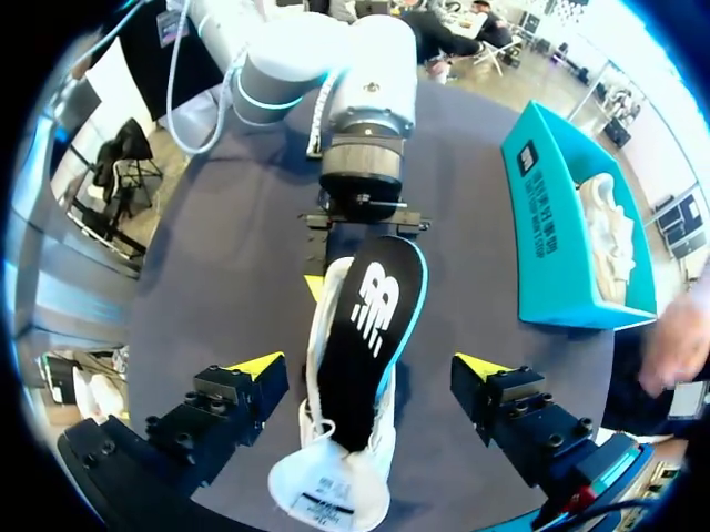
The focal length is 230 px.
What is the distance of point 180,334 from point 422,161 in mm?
477

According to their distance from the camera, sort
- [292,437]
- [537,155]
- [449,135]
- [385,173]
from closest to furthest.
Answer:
[385,173]
[292,437]
[537,155]
[449,135]

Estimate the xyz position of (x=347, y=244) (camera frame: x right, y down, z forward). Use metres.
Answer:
(-0.030, -0.037, 0.306)

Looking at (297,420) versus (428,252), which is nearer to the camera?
(297,420)

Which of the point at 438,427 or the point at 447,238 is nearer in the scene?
the point at 438,427

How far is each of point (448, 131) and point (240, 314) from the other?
48.7 cm

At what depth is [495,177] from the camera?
1.182ft

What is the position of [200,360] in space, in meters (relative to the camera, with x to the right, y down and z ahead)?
(-0.240, 0.125, 0.247)

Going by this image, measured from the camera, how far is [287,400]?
0.246 m

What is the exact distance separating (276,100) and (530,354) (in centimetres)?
49.0

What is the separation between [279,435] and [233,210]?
334mm

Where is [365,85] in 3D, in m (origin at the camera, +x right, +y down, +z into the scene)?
(-0.005, -0.183, 0.175)

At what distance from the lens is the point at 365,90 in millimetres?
176

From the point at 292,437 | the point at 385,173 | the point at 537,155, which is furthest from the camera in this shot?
the point at 537,155

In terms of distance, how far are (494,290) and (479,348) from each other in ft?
0.278

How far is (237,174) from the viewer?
1.096 feet

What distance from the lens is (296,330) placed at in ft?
0.890

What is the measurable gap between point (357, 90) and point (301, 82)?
7.0 centimetres

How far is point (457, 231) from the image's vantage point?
0.322 metres

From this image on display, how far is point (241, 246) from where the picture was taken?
29.7cm

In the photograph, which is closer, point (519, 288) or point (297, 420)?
point (297, 420)

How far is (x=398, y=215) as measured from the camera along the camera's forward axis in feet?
0.721

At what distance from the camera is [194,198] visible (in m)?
0.318
